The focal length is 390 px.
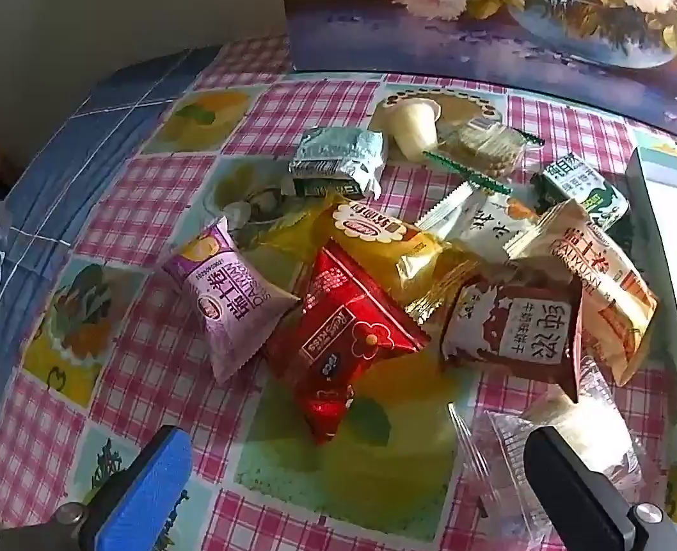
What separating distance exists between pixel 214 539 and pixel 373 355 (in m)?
0.138

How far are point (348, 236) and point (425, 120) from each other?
129 mm

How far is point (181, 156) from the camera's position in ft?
1.169

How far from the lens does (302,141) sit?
0.943 ft

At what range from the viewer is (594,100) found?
296 millimetres

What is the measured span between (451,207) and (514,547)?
204 mm

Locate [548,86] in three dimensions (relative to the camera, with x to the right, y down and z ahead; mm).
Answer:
(198, -189, 310)

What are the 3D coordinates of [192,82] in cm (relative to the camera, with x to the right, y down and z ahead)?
(-19.2, -25.6, 44.8)

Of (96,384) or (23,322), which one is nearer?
(96,384)

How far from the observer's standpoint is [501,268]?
20.3 centimetres

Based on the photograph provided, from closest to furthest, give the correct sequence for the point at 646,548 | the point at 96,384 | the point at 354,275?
the point at 646,548
the point at 354,275
the point at 96,384

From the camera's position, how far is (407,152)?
277mm

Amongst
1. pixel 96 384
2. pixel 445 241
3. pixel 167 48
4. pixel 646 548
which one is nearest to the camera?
pixel 646 548

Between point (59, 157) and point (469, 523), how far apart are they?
633mm

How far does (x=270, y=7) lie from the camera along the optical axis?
444 mm

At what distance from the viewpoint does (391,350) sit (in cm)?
16.9

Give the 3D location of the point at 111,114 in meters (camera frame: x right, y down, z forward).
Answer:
(-0.331, -0.243, 0.471)

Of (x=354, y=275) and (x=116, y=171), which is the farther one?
(x=116, y=171)

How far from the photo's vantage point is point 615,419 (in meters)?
0.134

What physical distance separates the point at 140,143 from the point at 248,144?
0.158m

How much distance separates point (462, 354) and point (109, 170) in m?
0.412

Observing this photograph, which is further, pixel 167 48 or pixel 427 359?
pixel 167 48

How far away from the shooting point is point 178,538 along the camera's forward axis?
0.574 feet
